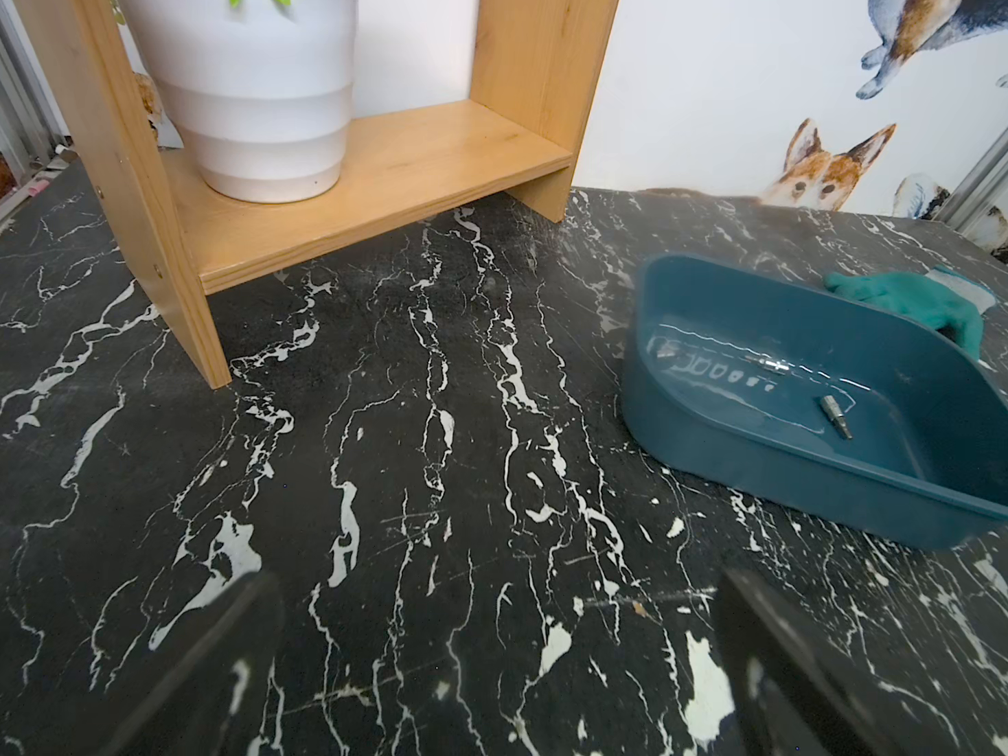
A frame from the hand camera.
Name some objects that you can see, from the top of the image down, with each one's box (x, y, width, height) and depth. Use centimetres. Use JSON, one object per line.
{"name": "wooden shelf", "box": [163, 100, 410, 194], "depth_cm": 37.8}
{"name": "green cloth", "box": [824, 273, 159, 87], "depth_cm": 47.4}

